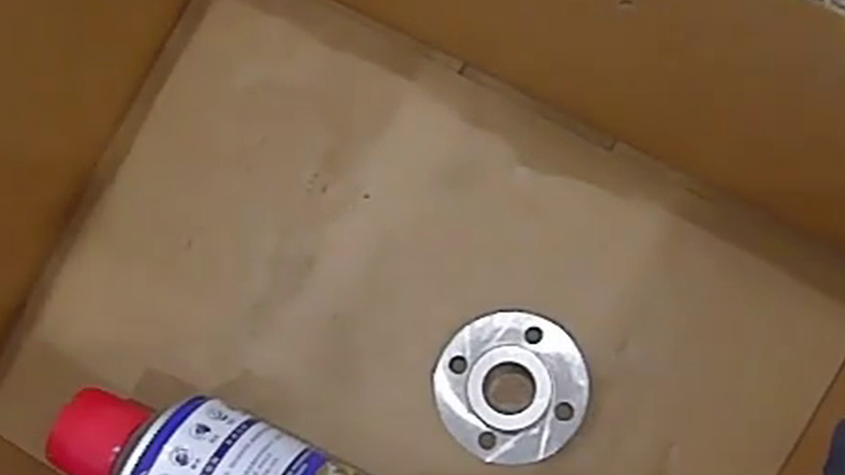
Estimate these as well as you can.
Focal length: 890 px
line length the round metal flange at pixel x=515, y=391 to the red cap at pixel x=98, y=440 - 14.9 cm
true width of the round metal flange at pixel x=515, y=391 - 5.8 cm
